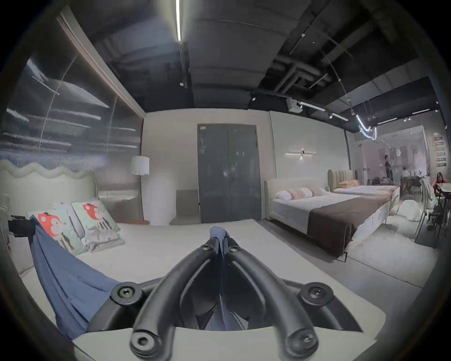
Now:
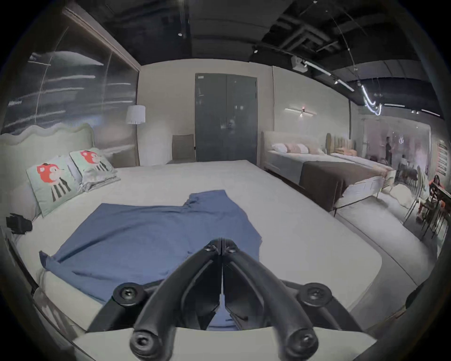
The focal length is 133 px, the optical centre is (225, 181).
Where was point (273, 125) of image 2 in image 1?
[275, 172]
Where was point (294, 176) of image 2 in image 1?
[301, 225]
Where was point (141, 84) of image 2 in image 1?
[146, 132]
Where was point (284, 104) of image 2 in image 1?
[284, 148]
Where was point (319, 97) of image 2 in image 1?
[316, 135]
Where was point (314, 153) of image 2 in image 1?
[318, 194]
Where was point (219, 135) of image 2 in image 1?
[222, 187]
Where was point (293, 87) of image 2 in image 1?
[291, 130]
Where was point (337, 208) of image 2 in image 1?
[347, 252]
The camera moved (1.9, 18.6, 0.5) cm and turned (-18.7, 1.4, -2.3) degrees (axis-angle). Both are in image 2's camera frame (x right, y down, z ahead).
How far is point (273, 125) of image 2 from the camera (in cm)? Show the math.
Same point in image 1: (275, 172)
Lens distortion: too large to triangulate
Depth by eye ≈ 297.9 cm
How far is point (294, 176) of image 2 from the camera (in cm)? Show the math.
Same point in image 1: (301, 225)
Lens distortion: too large to triangulate
Depth by eye ≈ 189.2 cm
